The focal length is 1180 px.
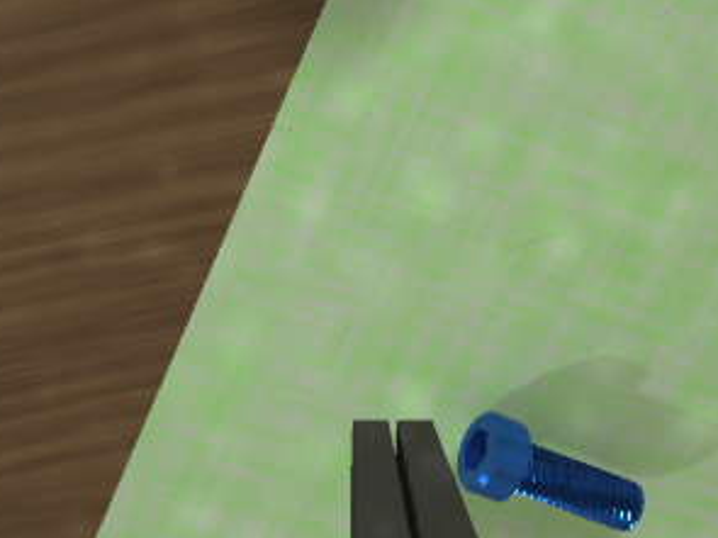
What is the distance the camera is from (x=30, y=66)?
0.227 m

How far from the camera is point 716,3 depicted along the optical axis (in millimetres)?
237

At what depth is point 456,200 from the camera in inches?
9.94

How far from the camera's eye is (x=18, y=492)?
27.7 cm

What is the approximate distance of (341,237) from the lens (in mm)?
254

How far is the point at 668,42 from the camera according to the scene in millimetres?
240

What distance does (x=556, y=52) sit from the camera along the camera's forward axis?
23.8cm

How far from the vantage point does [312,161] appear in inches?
9.61
